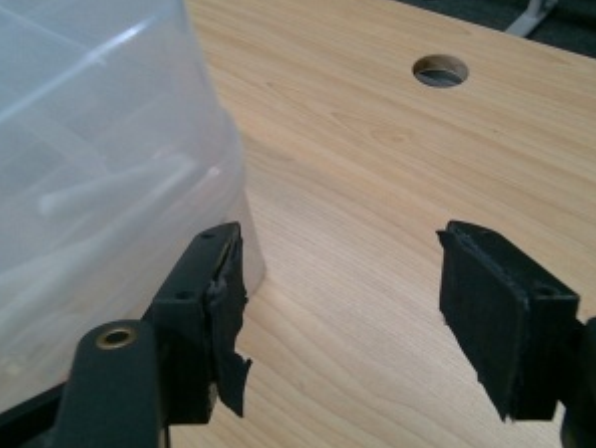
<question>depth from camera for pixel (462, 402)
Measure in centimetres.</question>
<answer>22.9 cm.</answer>
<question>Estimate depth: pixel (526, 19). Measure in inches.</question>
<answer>57.7 in.</answer>
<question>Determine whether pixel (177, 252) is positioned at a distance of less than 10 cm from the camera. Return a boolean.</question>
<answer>False</answer>
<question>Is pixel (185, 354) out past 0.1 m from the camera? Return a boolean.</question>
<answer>False</answer>
